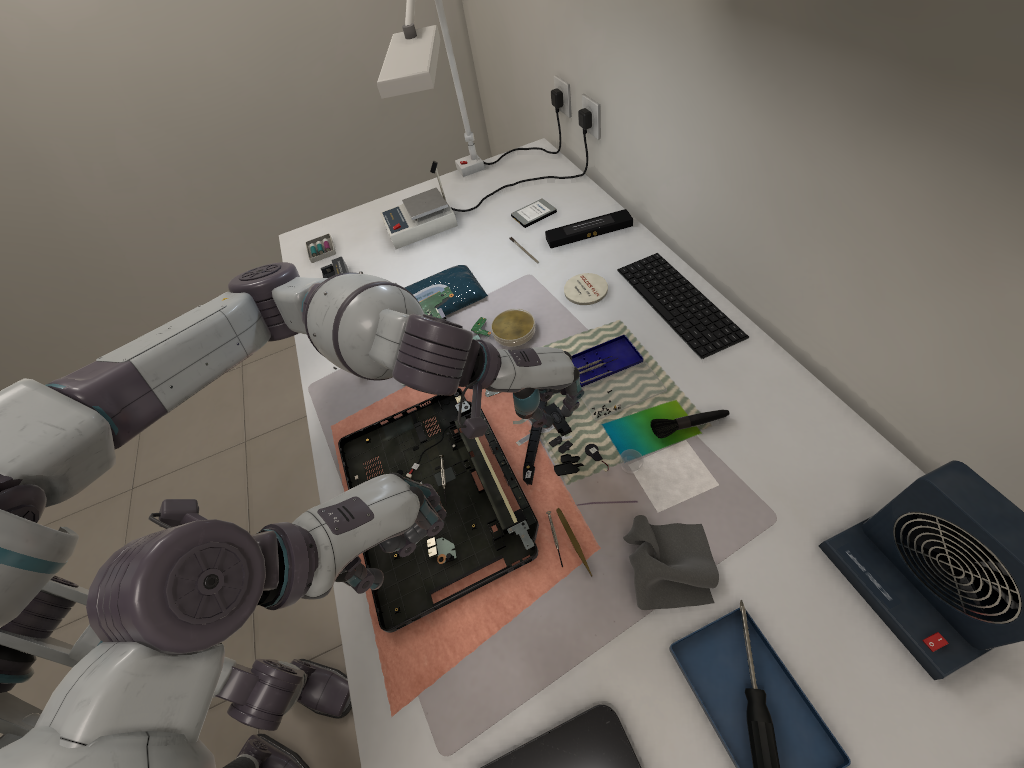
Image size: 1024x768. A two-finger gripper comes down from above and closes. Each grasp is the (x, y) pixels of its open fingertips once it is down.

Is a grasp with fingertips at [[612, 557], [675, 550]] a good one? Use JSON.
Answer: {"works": true}

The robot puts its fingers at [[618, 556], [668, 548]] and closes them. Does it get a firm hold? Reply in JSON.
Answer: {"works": true}

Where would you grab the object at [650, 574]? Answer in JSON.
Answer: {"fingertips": [[619, 567], [670, 552]]}

